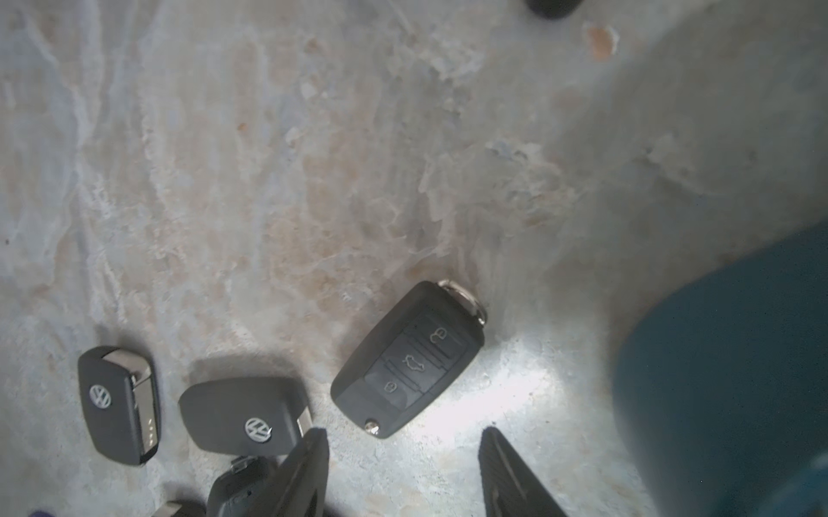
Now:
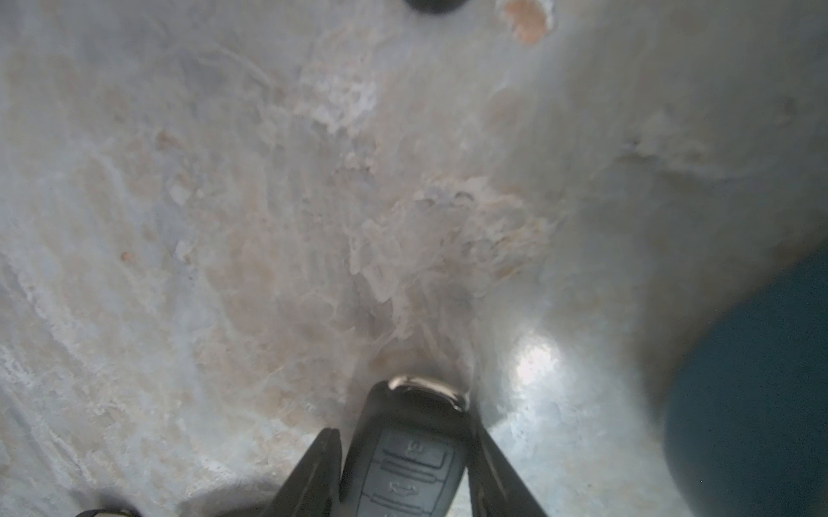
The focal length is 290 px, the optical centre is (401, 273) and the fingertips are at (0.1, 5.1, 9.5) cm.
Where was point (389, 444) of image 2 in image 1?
[422, 323]
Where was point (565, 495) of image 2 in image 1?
[526, 426]
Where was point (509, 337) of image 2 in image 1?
[520, 276]
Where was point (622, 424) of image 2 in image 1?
[585, 371]
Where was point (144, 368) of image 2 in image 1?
[217, 226]
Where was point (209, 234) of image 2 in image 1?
[318, 128]
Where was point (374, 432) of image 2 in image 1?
[415, 311]
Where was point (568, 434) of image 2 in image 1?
[543, 370]
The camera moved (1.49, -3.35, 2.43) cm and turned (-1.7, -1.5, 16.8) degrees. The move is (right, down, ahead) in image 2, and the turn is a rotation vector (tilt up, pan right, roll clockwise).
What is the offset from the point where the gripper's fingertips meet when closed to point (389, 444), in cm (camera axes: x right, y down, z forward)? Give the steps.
Same point in image 1: (422, 323)
Lens distortion: small
With the camera's turn undone = (422, 323) rotated by (1.7, 1.5, -16.8) degrees = (442, 305)
Parallax in y = 305 − 444 = -139 px
Pixels from centre = 305 − 273 = 32 px
Depth = (focal length × move down − pixels from centre × move ahead) ÷ parallax = (290 × (-3.35) − 32 × 2.43) ÷ (-139) = (-971.5 − 77.76) ÷ (-139) = -1049.26 ÷ (-139) = 7.5 cm
Right of the camera ≈ -0.3 cm
Down from the camera ≈ 4.2 cm
Offset = (right, down, depth) − fingertips = (-0.3, 4.2, 7.5) − (0.1, 5.1, 9.5) = (-0.4, -0.9, -2.0) cm
Would closing now pinch that exact spot? maybe
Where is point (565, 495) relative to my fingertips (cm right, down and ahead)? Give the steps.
Same point in image 1: (526, 426)
Lens distortion: small
With the camera's turn undone = (526, 426) rotated by (1.7, 1.5, -16.8) degrees = (571, 374)
Parallax in y = 374 − 495 = -121 px
Pixels from centre = 374 − 273 = 101 px
Depth = (focal length × move down − pixels from centre × move ahead) ÷ parallax = (290 × (-3.35) − 101 × 2.43) ÷ (-121) = (-971.5 − 245.43) ÷ (-121) = -1216.93 ÷ (-121) = 10.1 cm
Right of the camera ≈ 5.7 cm
Down from the camera ≈ 7.2 cm
Offset = (right, down, depth) − fingertips = (5.7, 7.2, 10.1) − (0.1, 5.1, 9.5) = (5.6, 2.1, 0.6) cm
Would closing now pinch that exact spot? no
